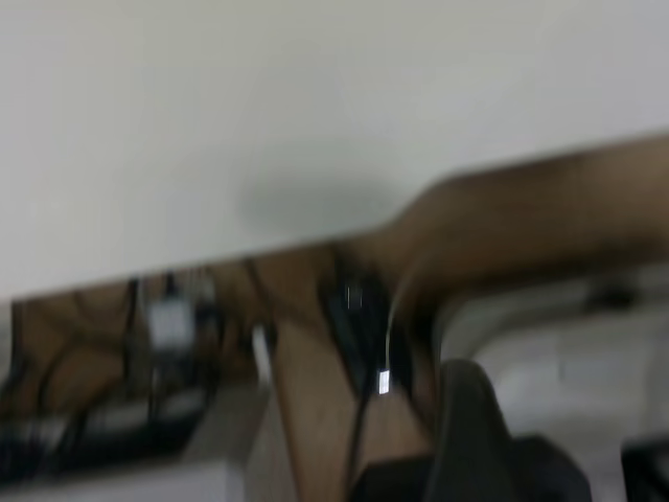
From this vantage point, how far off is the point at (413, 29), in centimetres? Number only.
39.2

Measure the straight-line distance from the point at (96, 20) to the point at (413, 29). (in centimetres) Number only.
19.3

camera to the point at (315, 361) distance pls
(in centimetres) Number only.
54.9

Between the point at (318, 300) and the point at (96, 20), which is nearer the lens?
point at (96, 20)

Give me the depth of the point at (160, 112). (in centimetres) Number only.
40.3

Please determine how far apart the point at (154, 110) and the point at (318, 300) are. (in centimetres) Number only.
21.5

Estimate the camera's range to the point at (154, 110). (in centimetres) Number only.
40.3

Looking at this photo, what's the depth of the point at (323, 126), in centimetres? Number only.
40.2

